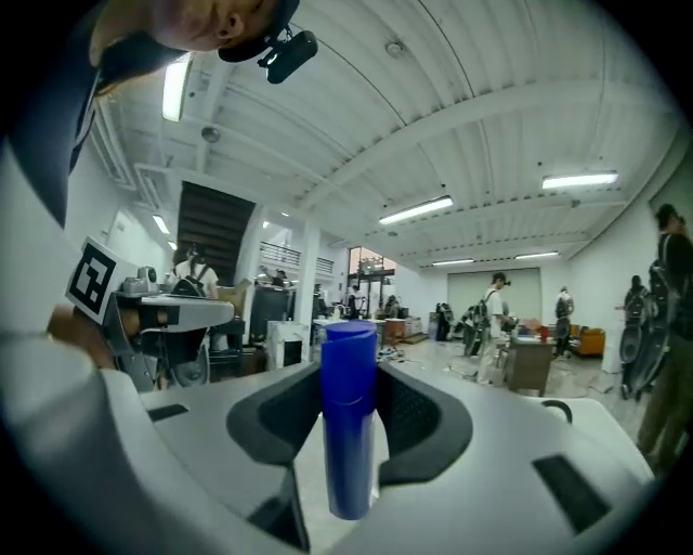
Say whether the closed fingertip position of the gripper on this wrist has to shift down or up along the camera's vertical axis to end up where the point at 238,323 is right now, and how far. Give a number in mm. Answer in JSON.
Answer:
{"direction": "down", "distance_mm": 444}

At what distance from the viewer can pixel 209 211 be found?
2.418 m

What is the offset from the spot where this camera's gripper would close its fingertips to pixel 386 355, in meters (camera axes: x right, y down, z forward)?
(0.853, 1.612, 3.330)

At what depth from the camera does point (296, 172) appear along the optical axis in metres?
2.096

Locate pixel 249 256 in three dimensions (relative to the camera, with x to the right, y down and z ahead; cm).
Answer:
(-166.3, -41.1, 250.1)

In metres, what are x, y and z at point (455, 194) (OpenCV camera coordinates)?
(1.743, -1.404, 2.208)

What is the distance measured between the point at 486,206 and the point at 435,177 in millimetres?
1286

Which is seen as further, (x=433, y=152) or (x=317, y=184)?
(x=317, y=184)

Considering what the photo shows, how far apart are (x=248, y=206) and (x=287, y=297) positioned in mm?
1925

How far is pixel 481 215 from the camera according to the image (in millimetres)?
2427

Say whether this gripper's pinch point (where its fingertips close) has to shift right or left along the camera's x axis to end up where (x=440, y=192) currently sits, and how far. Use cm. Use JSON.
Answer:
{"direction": "right", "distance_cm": 148.3}

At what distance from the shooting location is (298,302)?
287.2 centimetres

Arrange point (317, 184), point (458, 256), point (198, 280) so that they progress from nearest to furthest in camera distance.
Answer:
point (198, 280)
point (317, 184)
point (458, 256)

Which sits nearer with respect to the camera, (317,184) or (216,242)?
(317,184)

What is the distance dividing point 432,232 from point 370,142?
273.3 centimetres

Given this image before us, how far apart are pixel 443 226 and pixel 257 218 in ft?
11.788

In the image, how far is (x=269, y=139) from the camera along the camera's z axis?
57.84 inches

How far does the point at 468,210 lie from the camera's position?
2.545m

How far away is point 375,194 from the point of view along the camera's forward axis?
2534mm

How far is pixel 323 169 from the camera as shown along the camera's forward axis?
2.038 meters

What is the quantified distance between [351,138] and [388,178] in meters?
0.827

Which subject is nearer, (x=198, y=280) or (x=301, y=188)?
(x=198, y=280)

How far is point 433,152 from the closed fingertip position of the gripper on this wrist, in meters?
2.395

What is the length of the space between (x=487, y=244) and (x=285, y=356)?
5462mm

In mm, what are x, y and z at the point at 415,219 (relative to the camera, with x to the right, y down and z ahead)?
(1415, -1293, 3198)

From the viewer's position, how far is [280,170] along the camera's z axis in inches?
79.72

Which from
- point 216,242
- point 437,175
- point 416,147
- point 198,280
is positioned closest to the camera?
point 198,280
